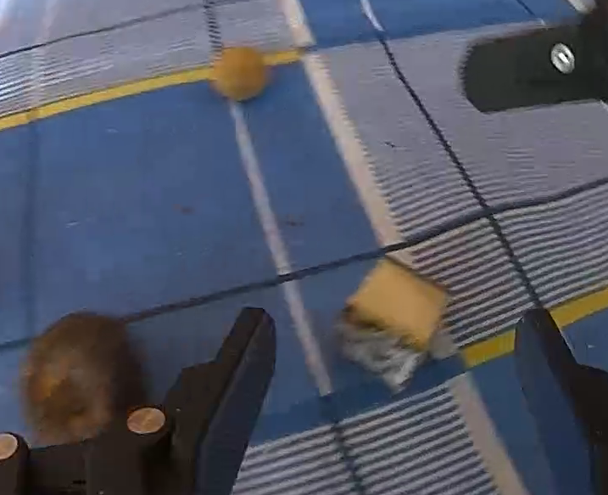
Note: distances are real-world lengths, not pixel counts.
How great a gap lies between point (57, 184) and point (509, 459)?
195 mm

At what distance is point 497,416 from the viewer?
0.15 metres

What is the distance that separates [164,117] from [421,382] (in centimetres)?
14.8

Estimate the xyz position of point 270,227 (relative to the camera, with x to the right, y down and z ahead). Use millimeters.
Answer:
(-12, -7, 189)

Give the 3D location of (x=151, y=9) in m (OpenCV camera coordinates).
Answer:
(-0.086, -0.122, 0.249)

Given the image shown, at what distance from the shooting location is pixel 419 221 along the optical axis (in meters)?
0.19

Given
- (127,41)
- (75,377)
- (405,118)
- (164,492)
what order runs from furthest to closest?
1. (127,41)
2. (405,118)
3. (75,377)
4. (164,492)

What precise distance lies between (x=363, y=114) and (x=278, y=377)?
115 mm

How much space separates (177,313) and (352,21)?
164mm

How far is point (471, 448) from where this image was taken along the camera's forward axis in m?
0.15

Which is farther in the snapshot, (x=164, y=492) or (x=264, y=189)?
(x=264, y=189)

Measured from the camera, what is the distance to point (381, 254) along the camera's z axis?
0.18 meters

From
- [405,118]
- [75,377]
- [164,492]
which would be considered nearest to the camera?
[164,492]

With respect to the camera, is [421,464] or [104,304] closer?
[421,464]

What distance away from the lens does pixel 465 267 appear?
177 millimetres

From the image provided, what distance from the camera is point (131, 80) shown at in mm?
224

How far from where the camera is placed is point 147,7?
0.822 feet

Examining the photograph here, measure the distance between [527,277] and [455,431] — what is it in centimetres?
6.2

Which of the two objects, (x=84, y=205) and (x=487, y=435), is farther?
(x=84, y=205)

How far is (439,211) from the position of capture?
0.19m

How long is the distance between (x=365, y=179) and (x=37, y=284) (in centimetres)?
13.2

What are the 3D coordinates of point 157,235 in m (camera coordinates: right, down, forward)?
(-0.054, -0.003, 0.188)

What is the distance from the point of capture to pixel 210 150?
206mm
